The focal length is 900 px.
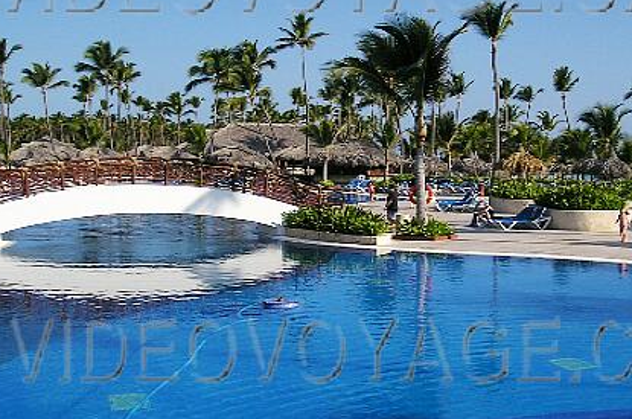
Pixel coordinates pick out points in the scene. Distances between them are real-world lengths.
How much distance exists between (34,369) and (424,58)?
15997mm

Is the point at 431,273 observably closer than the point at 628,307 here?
No

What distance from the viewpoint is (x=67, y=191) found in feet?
85.3

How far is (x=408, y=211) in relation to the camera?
3546 centimetres

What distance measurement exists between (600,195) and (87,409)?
21.0 metres

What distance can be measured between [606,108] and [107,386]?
46022 mm

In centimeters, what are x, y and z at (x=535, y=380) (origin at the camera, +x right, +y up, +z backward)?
(285, -222, -1159)

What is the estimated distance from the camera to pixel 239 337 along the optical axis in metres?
14.3

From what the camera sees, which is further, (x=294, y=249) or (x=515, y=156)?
(x=515, y=156)

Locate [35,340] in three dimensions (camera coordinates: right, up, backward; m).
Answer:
(-4.35, -2.03, -14.30)

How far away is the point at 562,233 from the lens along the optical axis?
27107 millimetres

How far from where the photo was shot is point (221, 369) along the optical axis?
491 inches

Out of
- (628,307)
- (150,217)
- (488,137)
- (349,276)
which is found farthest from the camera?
(488,137)

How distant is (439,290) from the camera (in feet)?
59.9

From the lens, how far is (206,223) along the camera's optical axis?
118ft

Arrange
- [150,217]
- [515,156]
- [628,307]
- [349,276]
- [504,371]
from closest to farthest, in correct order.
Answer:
[504,371] → [628,307] → [349,276] → [150,217] → [515,156]

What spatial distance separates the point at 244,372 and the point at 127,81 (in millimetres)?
70365

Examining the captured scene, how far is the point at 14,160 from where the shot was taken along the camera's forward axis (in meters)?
64.4

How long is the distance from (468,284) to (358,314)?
390cm

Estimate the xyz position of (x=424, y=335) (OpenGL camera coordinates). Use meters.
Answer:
(1.71, -1.99, -14.13)

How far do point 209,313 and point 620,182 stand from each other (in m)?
33.7

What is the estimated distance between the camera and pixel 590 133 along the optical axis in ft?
188

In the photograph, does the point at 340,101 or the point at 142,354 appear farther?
the point at 340,101
